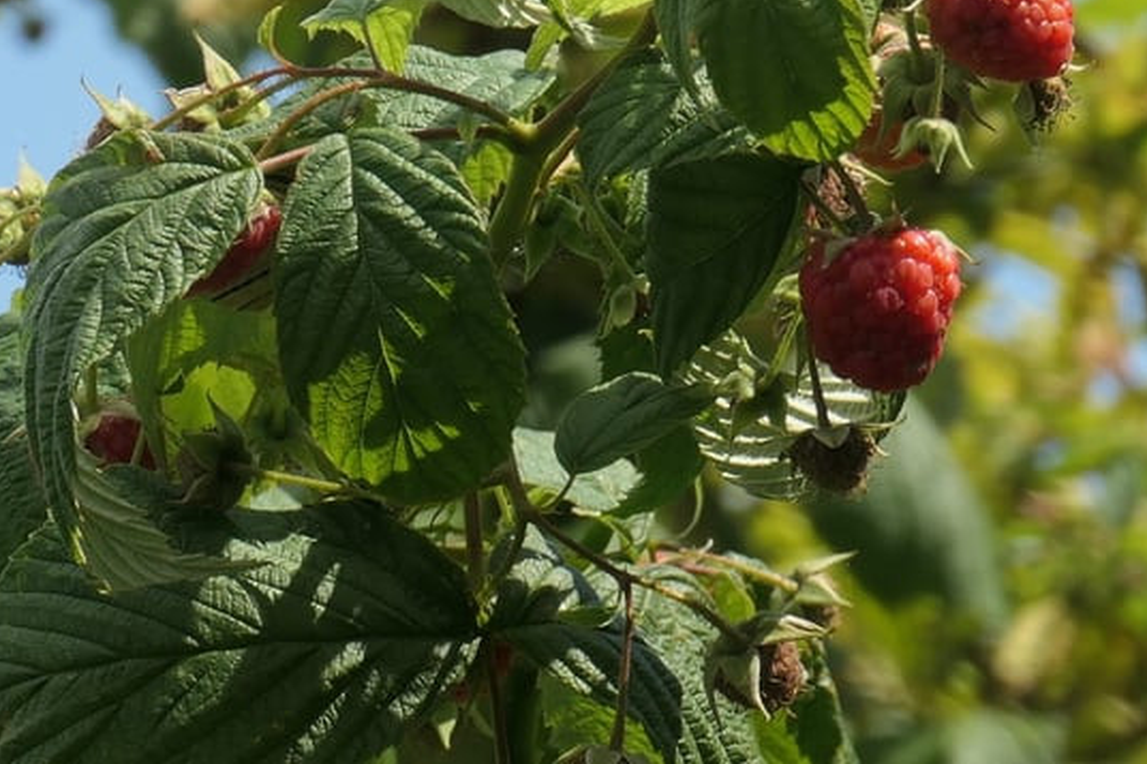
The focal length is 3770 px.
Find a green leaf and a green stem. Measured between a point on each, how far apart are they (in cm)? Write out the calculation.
Green leaf: at (118, 270), depth: about 43.5 cm
Green stem: at (546, 150), depth: about 48.2 cm
Difference in the image plane: about 5.0 cm
Depth difference = 48.2 - 43.5 = 4.7 cm
Distance = sqrt(difference in the image plane^2 + depth difference^2) = sqrt(5.0^2 + 4.7^2) = 6.9 cm
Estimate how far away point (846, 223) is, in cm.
46.9
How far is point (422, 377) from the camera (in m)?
0.443
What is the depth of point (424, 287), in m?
0.443
